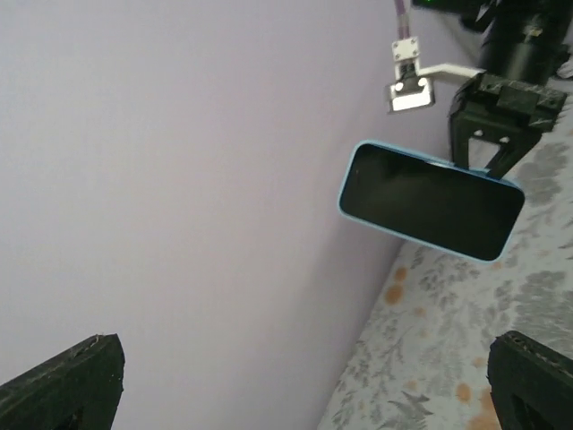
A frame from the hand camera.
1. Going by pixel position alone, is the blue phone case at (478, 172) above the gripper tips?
Yes
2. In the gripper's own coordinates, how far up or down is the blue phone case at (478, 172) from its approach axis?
3.6 cm down
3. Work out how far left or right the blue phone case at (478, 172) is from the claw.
15.0 cm to the right
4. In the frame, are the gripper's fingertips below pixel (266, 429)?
No
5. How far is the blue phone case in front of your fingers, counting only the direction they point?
Roughly 24.4 cm
